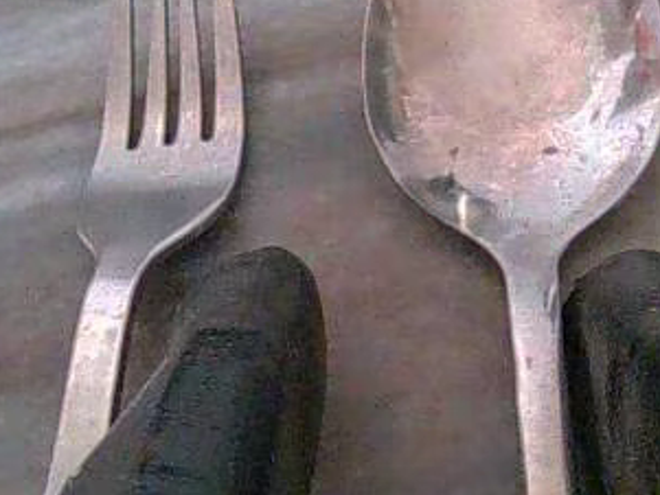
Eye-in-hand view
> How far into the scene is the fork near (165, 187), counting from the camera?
12.1 centimeters
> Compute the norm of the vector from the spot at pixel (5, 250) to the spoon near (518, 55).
7.7 centimeters
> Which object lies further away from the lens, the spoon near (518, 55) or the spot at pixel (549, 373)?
the spoon near (518, 55)
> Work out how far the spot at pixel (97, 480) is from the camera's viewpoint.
6.6 centimeters
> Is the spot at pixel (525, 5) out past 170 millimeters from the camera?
no
